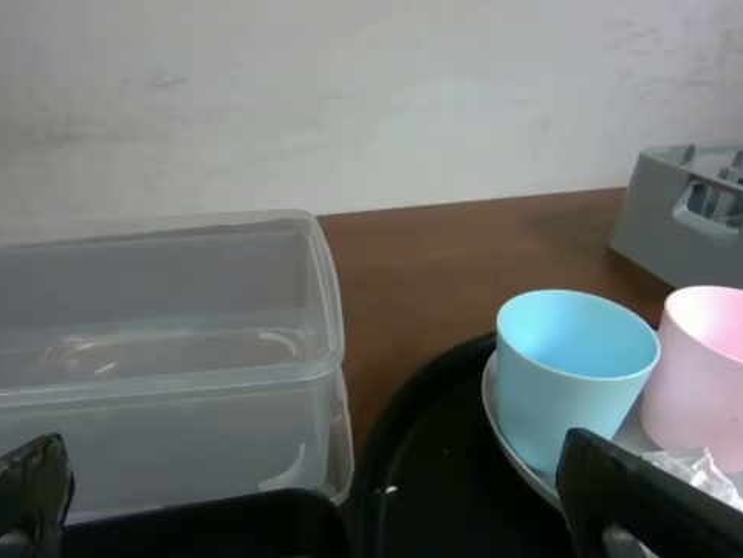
Suppose the image is cut down the middle and the two halves trade places. Would the blue cup located at (576, 346) then sit in the right-hand half?
No
If you average the pixel positions of the pink cup located at (728, 389) and the blue cup located at (576, 346), is the result to the left or right of the pink cup located at (728, 389)?
Left
